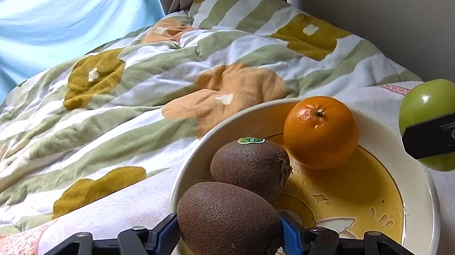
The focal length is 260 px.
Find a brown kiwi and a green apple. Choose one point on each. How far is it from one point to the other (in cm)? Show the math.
Brown kiwi: at (227, 224), depth ≈ 12.0 cm
Green apple: at (433, 98), depth ≈ 10.1 cm
Offset in the image plane ≈ 12.5 cm
Depth offset = 12.0 - 10.1 = 1.9 cm
Straight-line distance = sqrt(offset in the image plane^2 + depth offset^2) = sqrt(12.5^2 + 1.9^2) = 12.6 cm
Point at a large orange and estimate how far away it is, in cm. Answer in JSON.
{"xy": [321, 134], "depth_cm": 17.4}
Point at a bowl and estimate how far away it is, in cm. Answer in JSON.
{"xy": [383, 190], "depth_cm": 17.7}
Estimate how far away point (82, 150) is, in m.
0.56
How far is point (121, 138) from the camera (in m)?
0.53
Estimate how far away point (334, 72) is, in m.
0.54
